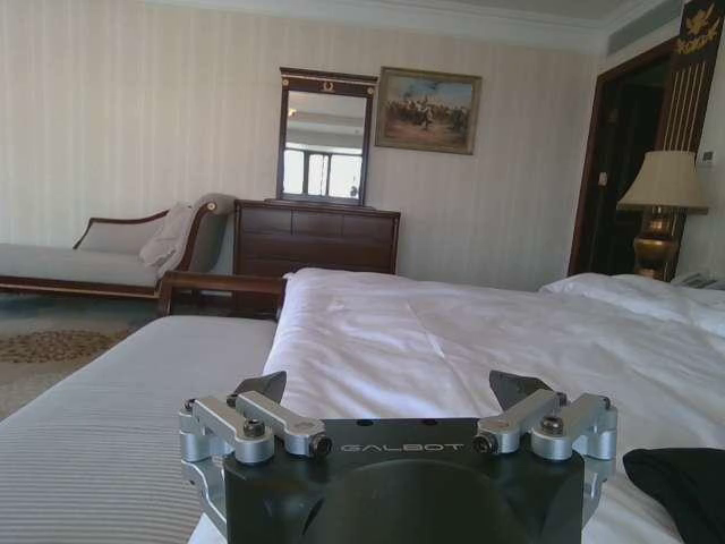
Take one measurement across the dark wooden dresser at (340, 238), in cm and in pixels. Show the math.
Actual size ≈ 112.2 cm
Edge pixels: (236, 238), (397, 238)
Size in the image = 397 − 236 = 161 px
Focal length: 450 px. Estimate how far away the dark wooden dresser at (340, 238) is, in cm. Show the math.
Distance from the camera = focal length × actual size ÷ size in the image = 450 × 112.2 ÷ 161 = 313.6 cm
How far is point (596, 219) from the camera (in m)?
3.605
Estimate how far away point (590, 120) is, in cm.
361.1
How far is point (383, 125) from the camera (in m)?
3.503
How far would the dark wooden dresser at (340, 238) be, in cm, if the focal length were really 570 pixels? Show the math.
Distance from the camera = focal length × actual size ÷ size in the image = 570 × 112.2 ÷ 161 = 397.2 cm
